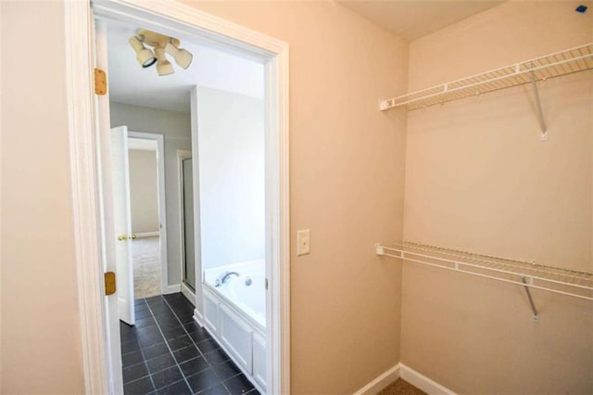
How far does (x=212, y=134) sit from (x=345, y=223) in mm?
1930

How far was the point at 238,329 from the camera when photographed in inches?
83.5

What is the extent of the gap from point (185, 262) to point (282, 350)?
281 centimetres

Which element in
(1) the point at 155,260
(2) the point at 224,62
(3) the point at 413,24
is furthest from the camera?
(1) the point at 155,260

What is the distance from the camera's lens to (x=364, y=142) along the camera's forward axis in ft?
5.28

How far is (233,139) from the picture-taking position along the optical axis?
116 inches

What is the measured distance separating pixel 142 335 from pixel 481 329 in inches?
116

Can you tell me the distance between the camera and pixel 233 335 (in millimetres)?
2217

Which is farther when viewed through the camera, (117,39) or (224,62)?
(224,62)

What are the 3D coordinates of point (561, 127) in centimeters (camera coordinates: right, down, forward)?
(130, -34, 126)

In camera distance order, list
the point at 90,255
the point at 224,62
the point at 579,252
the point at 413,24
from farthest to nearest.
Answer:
the point at 224,62 > the point at 413,24 > the point at 579,252 > the point at 90,255

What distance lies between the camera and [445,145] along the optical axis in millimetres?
1669

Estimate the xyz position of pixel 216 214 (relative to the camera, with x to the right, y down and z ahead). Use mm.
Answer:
(-890, 190, 2855)

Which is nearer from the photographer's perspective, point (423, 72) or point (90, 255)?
point (90, 255)

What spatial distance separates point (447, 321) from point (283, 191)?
144 centimetres

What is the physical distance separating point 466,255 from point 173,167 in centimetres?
358

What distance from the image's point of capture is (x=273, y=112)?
1.24 meters

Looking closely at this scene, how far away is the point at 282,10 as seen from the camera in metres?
1.23

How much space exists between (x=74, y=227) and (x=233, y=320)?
5.44ft

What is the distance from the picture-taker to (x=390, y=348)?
6.20ft

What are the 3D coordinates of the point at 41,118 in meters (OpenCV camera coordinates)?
(-0.78, -0.24, 0.79)

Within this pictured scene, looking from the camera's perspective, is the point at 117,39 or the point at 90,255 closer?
the point at 90,255

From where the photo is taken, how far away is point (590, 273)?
1.20 meters
